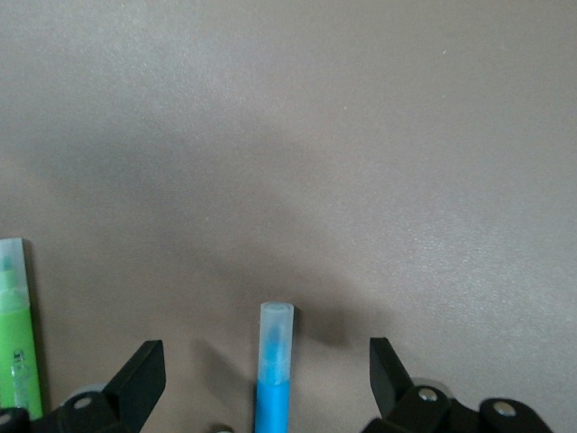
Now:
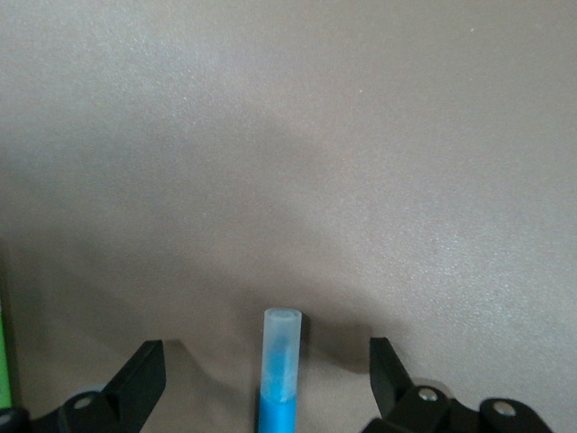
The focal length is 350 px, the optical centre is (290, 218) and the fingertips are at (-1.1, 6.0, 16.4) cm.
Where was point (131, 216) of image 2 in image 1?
[142, 220]
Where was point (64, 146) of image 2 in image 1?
[77, 155]
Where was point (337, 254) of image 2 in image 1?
[325, 254]
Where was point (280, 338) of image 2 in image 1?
[274, 328]
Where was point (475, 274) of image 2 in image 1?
[450, 271]
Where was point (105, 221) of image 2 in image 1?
[119, 225]
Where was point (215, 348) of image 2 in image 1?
[216, 338]
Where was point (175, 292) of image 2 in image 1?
[181, 288]
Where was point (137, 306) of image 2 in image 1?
[148, 301]
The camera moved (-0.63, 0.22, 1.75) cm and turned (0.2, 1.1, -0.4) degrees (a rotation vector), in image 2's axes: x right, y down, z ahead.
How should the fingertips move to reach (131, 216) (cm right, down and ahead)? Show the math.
In image 1: (142, 220)
Lens distortion: small
Without the rotation = (142, 220) rotated by (-0.2, -1.1, 0.4) degrees = (134, 220)
Shift in y = 220 - 216 = 4 px, too small to triangulate
Depth ≈ 14.7 cm
Right of the camera = (x - centre x) * depth / focal length = (131 - 290) * 14.7 / 350 = -6.7 cm
Down from the camera = (y - centre y) * depth / focal length = (216 - 218) * 14.7 / 350 = -0.1 cm
From the fingertips = (right, down, depth) - fingertips = (-6.7, -0.1, 14.7) - (-1.1, 6.0, 16.4) = (-5.6, -6.1, -1.7) cm
Between the fingers? no
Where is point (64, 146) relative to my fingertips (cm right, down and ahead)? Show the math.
In image 1: (77, 155)
Lens distortion: small
Without the rotation = (77, 155) rotated by (-0.2, -1.1, 0.4) degrees = (68, 154)
Shift in y = 154 - 146 = 8 px, too small to triangulate
Depth ≈ 14.6 cm
Right of the camera ≈ -9.6 cm
Down from the camera ≈ -3.0 cm
From the fingertips = (right, down, depth) - fingertips = (-9.6, -3.0, 14.6) - (-1.1, 6.0, 16.4) = (-8.5, -9.0, -1.8) cm
Between the fingers? no
